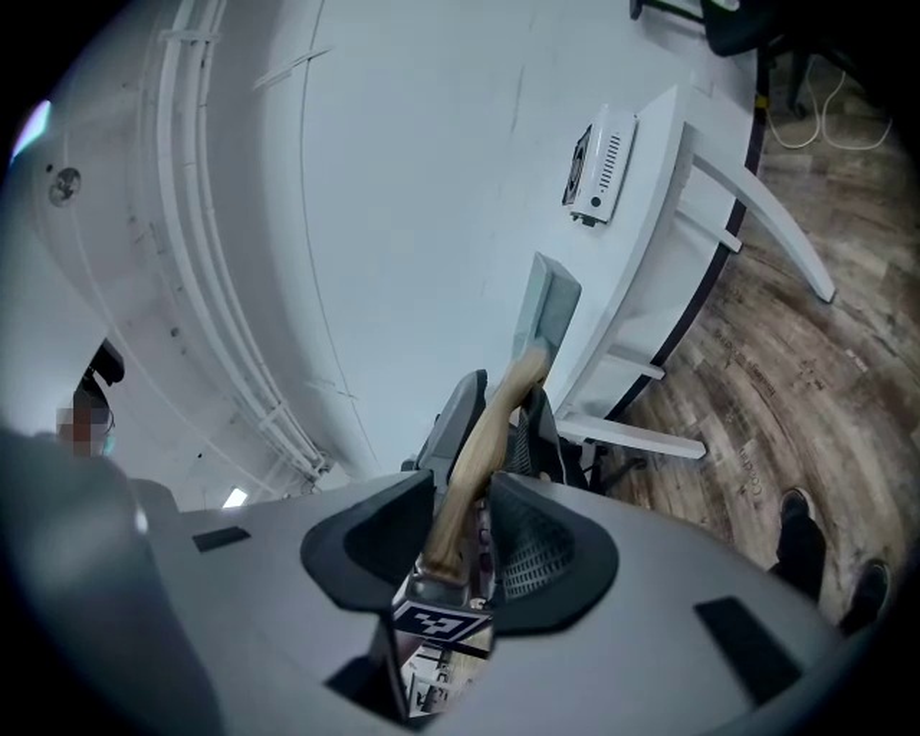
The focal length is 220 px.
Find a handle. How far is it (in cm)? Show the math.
Location: (480, 459)
Edges: (461, 452), (500, 467)
Size in the image = √((500 − 461)² + (467 − 452)²) = 42 px
Real size ≈ 2.2 cm
Depth = focal length × real size ÷ size in the image = 220 × 2.2 ÷ 42 = 11.5 cm
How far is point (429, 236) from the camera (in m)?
0.923
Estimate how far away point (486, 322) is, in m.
1.134
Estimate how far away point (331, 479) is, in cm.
302.1
